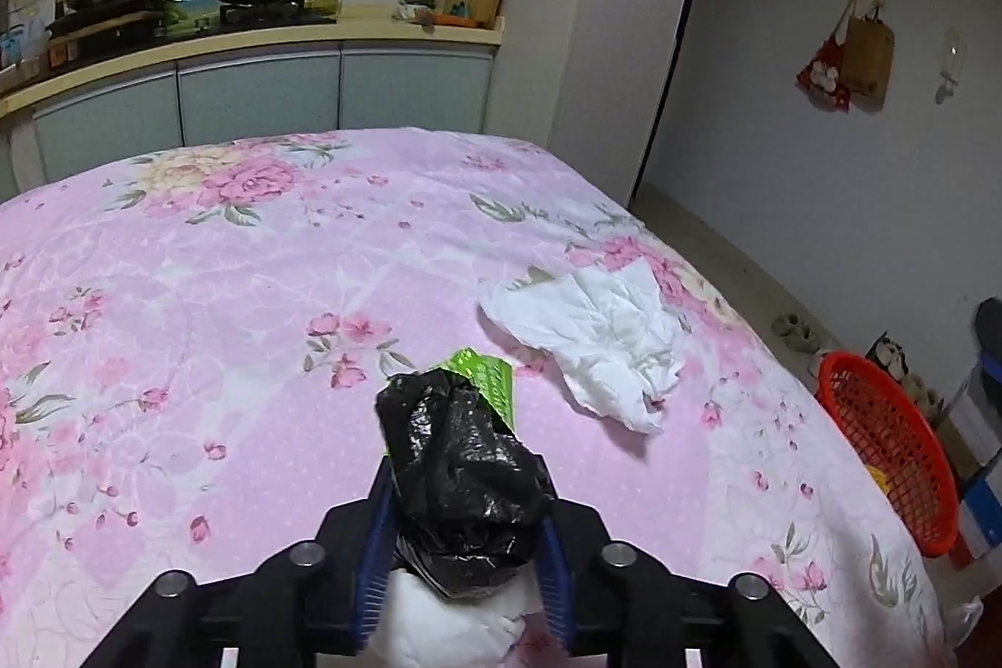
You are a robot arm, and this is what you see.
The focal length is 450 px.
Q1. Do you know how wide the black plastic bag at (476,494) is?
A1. 3 centimetres.

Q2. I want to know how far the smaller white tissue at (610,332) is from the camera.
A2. 20 centimetres.

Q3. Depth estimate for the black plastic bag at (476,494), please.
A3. 9 centimetres.

